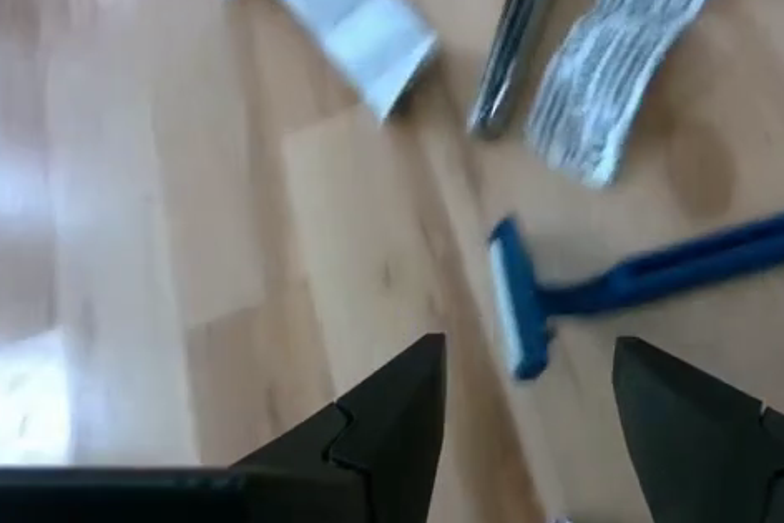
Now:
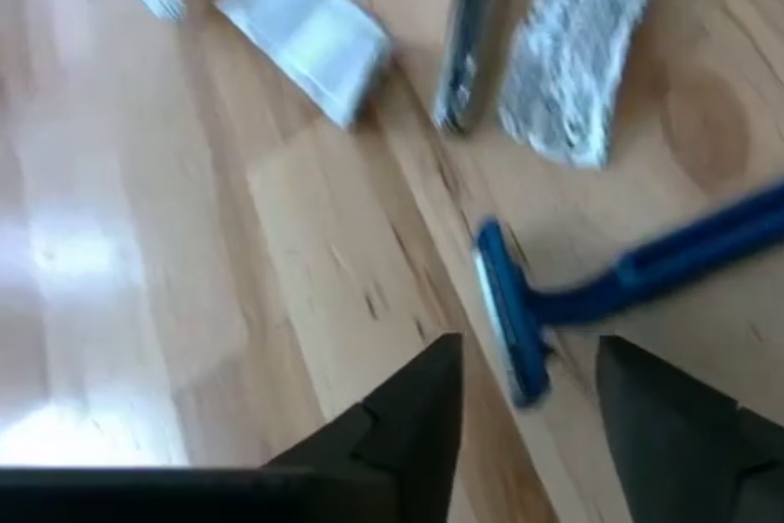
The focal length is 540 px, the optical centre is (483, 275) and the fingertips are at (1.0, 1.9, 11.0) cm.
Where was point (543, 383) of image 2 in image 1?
[541, 361]
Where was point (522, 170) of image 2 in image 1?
[539, 179]
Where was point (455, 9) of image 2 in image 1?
[501, 28]
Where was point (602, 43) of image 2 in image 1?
[624, 82]
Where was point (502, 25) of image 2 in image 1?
[539, 44]
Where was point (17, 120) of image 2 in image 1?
[47, 56]
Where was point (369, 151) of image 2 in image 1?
[402, 142]
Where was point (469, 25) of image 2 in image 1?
[511, 45]
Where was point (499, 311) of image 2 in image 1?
[510, 297]
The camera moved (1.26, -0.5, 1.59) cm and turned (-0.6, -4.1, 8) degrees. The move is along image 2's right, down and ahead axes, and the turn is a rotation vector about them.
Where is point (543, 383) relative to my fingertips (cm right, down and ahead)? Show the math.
Same point in image 1: (541, 361)
Lens distortion: small
Corrected for the turn = (541, 361) rotated by (0.6, 4.1, -8) degrees = (591, 344)
Parallax in x = 591 − 543 = 48 px
Pixels from centre = 591 − 483 = 108 px
Depth = (focal length × move right − pixels from centre × move ahead) / parallax = (540 × 1.26 − 108 × 1.59) / 48 = (680.4 − 171.72) / 48 = 508.68 / 48 = 10.6 cm
Right of the camera = (x − centre x) × depth / focal length = (543 − 483) × 10.6 / 540 = 1.2 cm
Down from the camera = (y − centre y) × depth / focal length = (383 − 275) × 10.6 / 540 = 2.1 cm
Offset = (right, down, depth) − fingertips = (1.2, 2.1, 10.6) − (1.0, 1.9, 11.0) = (0.2, 0.2, -0.4) cm
Is that point where the fingertips would close? yes
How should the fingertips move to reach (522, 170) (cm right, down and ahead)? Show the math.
Same point in image 1: (539, 179)
Lens distortion: small
Corrected for the turn = (539, 179) rotated by (0.6, 4.1, -8) degrees = (564, 163)
Parallax in x = 564 − 522 = 42 px
Pixels from centre = 564 − 483 = 81 px
Depth = (focal length × move right − pixels from centre × move ahead) / parallax = (540 × 1.26 − 81 × 1.59) / 42 = (680.4 − 128.79) / 42 = 551.61 / 42 = 13.1 cm
Right of the camera = (x − centre x) × depth / focal length = (522 − 483) × 13.1 / 540 = 0.9 cm
Down from the camera = (y − centre y) × depth / focal length = (170 − 275) × 13.1 / 540 = -2.5 cm
Offset = (right, down, depth) − fingertips = (0.9, -2.5, 13.1) − (1.0, 1.9, 11.0) = (-0.1, -4.4, 2.1) cm
Is that point where the fingertips would close? no
